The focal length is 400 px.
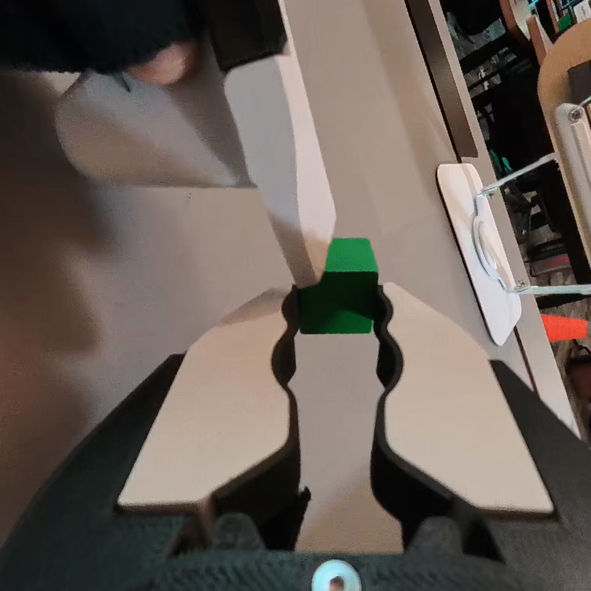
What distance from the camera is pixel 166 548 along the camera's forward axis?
0.059 metres

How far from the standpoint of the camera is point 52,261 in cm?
15.2

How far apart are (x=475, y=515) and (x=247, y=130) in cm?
8.6

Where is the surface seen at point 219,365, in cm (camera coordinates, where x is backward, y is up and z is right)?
(-9.4, -1.6, -1.7)

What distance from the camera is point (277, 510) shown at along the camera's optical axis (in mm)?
76

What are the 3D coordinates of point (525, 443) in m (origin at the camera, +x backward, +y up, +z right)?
(-0.069, -0.028, 0.043)

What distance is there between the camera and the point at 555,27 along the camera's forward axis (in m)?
2.167

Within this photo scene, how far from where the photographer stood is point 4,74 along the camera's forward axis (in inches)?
6.24

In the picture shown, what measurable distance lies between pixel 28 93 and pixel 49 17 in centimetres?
8.4

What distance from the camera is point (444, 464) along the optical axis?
67 millimetres

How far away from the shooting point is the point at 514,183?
3.527 metres

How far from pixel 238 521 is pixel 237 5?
92mm

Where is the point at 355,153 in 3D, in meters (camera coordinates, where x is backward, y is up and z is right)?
(-0.325, 0.113, 0.051)

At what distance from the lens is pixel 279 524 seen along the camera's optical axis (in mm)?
186

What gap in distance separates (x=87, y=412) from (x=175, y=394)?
0.079 meters

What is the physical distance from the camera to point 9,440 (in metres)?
0.130

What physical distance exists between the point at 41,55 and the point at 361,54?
1.160 ft
